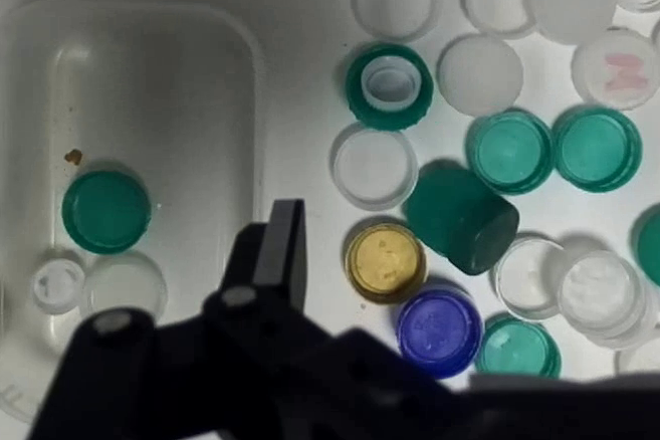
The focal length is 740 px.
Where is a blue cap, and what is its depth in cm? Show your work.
Pixel: (439, 319)
Opposite edges: (404, 307), (476, 353)
Apparent size = sqrt((476 - 404)^2 + (353 - 307)^2) = 85 px
Real size: about 4.1 cm
Distance = focal length * real size / apparent size = 740 * 4.1 / 85 = 35.7 cm
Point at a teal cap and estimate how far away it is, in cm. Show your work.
Pixel: (104, 199)
Opposite edges: (61, 211), (151, 211)
Apparent size = 151 - 61 = 90 px
Real size: about 4.0 cm
Distance = focal length * real size / apparent size = 740 * 4.0 / 90 = 32.9 cm
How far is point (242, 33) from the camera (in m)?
0.346
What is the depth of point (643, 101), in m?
0.344
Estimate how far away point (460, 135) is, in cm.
34.9
